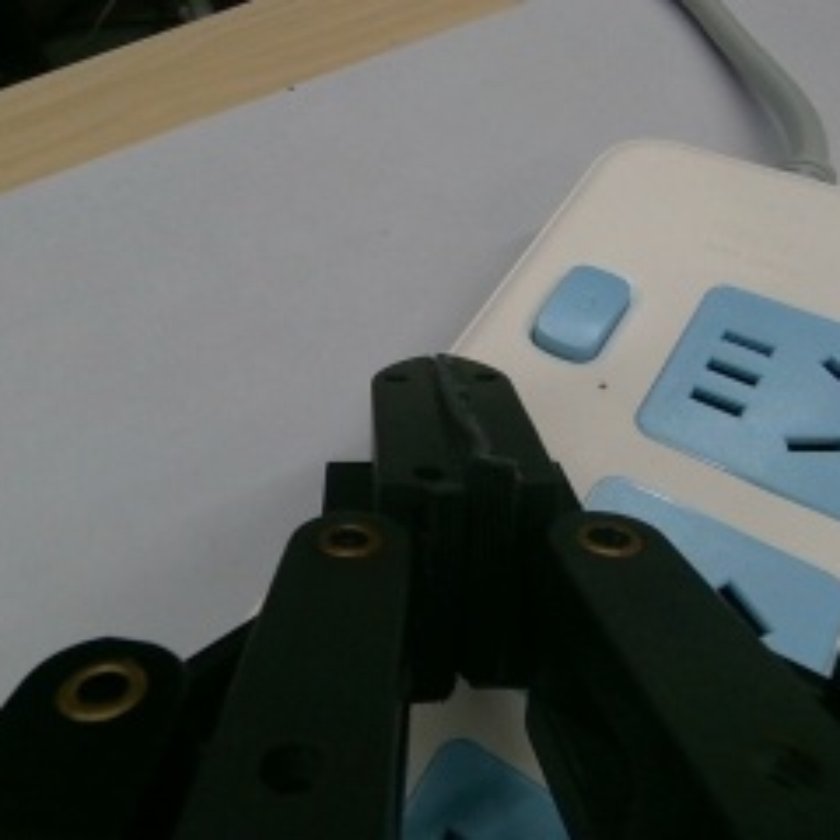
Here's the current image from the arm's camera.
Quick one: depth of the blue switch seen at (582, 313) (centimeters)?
12.3 cm

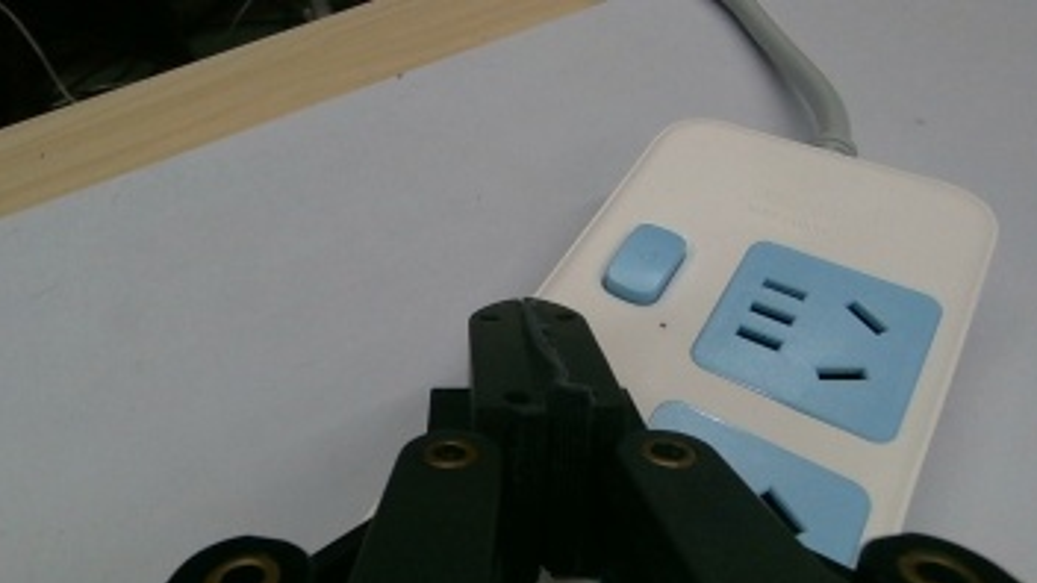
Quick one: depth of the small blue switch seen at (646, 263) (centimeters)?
12.3 cm

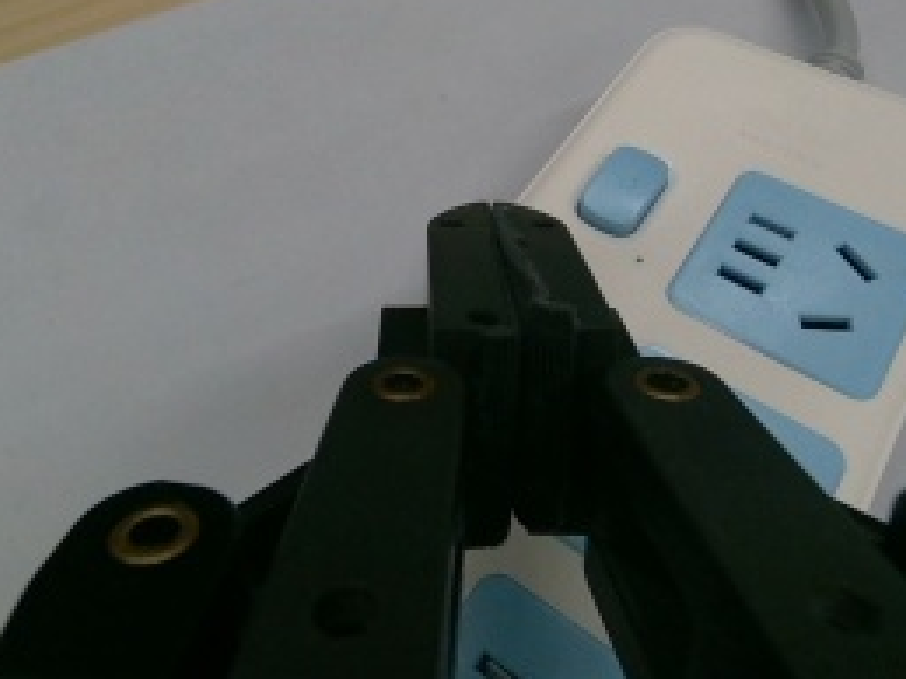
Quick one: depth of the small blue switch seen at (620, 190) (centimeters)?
13.5 cm

